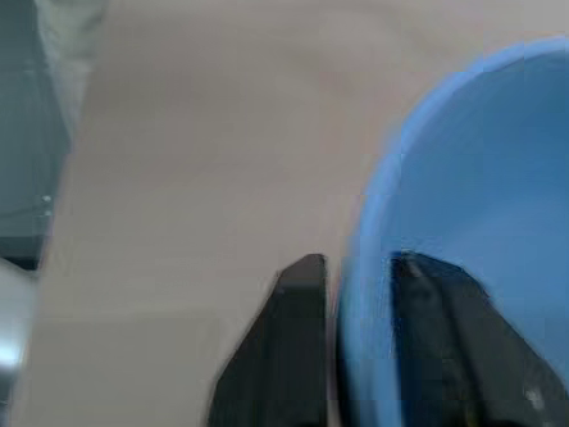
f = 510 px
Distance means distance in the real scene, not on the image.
**Distance between the spot at (413,140) and the spot at (403,391) please
Use a full sentence.**
Going straight from the spot at (413,140) to the spot at (403,391) covers 40 millimetres.

**Q: distance between the spot at (359,375) and the spot at (292,357)? Use a full sentence.**
The spot at (292,357) lies at a distance from the spot at (359,375) of about 14 millimetres.

**Who's farther from the camera here, the spot at (403,391) or the spot at (463,99)? Use a full sentence.**
Ranking the spot at (403,391) and the spot at (463,99) by depth, the farther comes out as the spot at (463,99).

**Estimate the camera's range to the spot at (413,140). Use a full sentence.**
From the lens, the spot at (413,140) is about 83 millimetres away.

**what depth is the spot at (292,357) at
Use a full sentence.**
The spot at (292,357) sits 63 millimetres from the camera.

